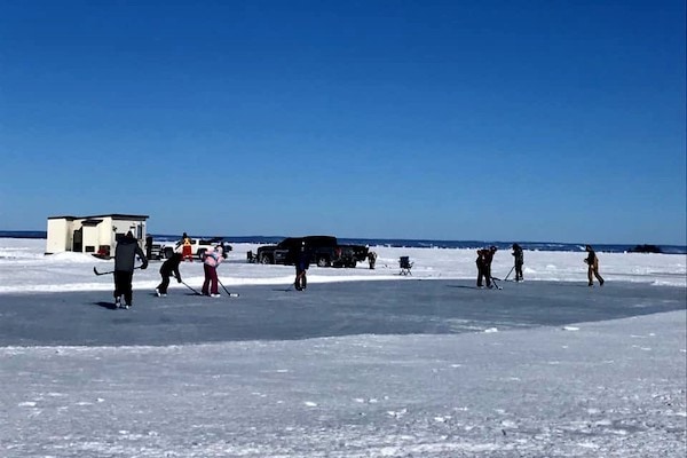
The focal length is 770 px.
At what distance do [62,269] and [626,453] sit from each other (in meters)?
28.6

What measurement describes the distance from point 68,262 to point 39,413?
107ft

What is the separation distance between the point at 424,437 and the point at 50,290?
18.5m

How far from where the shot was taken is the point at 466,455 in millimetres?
5574

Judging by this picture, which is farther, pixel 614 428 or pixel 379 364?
pixel 379 364

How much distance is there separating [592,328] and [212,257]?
10313 millimetres

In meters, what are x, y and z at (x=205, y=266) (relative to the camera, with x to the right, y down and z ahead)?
(-3.77, 1.02, 20.89)

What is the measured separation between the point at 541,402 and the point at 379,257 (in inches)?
2582

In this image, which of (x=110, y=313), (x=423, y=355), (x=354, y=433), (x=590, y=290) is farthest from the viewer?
(x=590, y=290)

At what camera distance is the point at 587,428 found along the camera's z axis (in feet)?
21.3

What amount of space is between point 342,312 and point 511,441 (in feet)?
36.9

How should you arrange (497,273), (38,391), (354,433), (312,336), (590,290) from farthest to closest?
1. (497,273)
2. (590,290)
3. (312,336)
4. (38,391)
5. (354,433)

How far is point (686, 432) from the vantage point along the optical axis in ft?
21.2

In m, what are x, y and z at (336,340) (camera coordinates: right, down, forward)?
(-0.12, 1.75, 12.02)

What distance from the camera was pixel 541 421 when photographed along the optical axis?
6.73 metres

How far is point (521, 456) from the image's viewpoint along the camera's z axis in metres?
5.59

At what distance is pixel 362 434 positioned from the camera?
6.06m

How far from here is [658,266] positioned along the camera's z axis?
208ft

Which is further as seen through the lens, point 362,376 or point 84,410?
point 362,376

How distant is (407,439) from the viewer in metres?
5.95

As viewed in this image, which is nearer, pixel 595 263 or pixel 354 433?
pixel 354 433

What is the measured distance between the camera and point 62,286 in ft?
75.6

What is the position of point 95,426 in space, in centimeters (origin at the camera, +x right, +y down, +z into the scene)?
(-195, 156, 603)
